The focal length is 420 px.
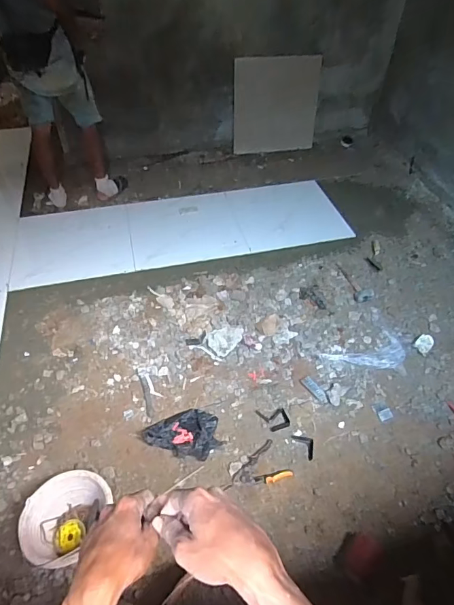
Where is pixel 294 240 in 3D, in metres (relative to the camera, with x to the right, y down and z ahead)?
(0.347, -0.316, 2.135)

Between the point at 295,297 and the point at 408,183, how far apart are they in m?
1.223

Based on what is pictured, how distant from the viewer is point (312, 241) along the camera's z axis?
2153 mm

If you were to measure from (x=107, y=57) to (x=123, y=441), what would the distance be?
2008mm

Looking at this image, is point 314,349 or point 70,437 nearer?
point 70,437

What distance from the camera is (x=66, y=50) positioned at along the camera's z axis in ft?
6.094

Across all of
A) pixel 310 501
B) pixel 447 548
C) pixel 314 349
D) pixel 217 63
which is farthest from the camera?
pixel 217 63

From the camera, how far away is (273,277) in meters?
2.030

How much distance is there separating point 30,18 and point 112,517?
6.695ft

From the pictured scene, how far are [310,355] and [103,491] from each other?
93.4 centimetres

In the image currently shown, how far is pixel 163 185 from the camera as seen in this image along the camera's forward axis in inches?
99.21

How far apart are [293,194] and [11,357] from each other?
1573 millimetres

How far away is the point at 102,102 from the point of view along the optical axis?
94.72 inches

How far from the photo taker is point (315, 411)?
1.571 metres

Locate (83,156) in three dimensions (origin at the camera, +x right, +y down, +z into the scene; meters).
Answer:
(-0.759, -0.778, 2.208)

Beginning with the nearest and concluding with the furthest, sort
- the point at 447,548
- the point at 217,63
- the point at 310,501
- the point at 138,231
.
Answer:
the point at 447,548
the point at 310,501
the point at 138,231
the point at 217,63

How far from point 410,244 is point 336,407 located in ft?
3.469

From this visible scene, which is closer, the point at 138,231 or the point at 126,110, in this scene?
the point at 138,231

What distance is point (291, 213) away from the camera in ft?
7.200

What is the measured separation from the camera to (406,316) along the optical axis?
1.882 metres

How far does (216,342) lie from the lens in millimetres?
1772

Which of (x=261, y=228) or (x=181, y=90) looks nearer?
(x=261, y=228)

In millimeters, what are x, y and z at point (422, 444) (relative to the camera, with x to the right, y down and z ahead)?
(697, 508, 1485)
